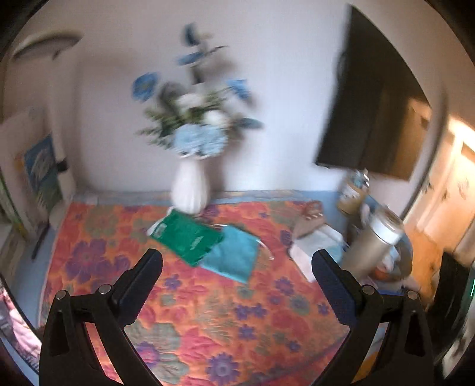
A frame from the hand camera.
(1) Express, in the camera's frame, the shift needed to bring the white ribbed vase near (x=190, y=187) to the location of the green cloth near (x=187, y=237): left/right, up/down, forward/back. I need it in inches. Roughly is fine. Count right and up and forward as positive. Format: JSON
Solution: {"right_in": 0, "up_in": -4, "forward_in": -1}
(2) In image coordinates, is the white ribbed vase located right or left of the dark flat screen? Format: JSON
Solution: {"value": "left"}
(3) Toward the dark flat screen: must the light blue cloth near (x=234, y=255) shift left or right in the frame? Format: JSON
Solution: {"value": "right"}
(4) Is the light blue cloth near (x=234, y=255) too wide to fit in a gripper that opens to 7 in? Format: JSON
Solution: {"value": false}
